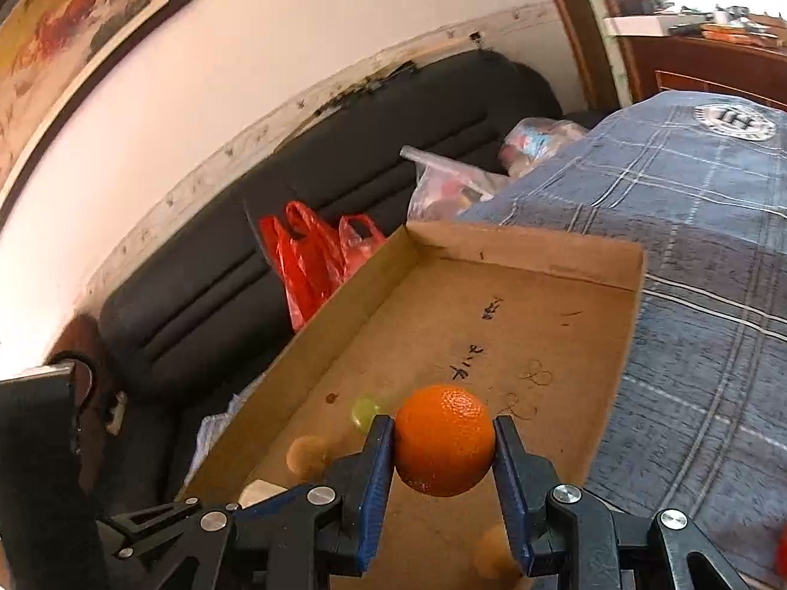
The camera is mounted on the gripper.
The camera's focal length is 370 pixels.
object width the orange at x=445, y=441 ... 3.0cm
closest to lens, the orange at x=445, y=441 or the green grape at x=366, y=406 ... the orange
